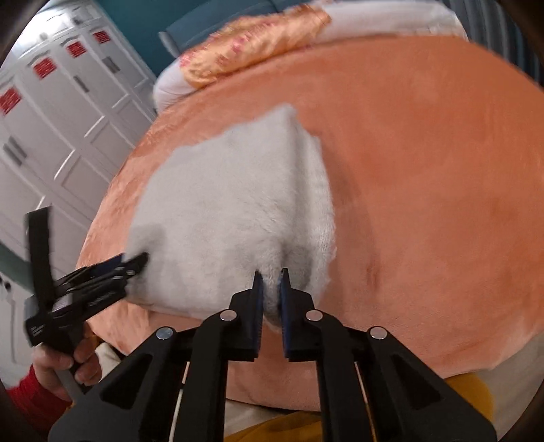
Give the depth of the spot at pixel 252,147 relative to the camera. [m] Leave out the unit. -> 0.214
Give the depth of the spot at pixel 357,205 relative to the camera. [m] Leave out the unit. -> 0.190
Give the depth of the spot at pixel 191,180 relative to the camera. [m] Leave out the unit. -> 0.227
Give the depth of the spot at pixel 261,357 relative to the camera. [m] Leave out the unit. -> 0.150
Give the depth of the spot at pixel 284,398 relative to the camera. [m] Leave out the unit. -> 0.122
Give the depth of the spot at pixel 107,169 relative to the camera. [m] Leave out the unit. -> 1.146
